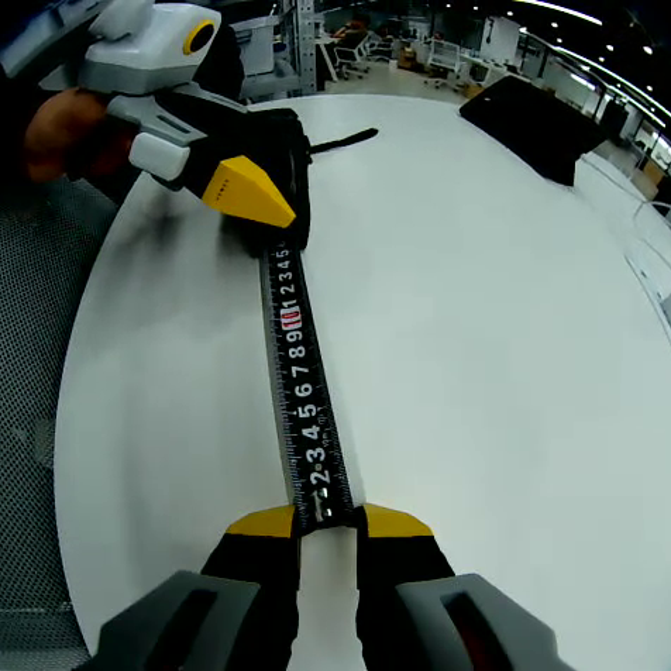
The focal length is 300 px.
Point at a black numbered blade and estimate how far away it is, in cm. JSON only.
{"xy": [306, 426], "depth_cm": 11.8}
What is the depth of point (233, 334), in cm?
16.4
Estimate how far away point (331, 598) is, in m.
0.105
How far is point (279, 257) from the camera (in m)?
0.165
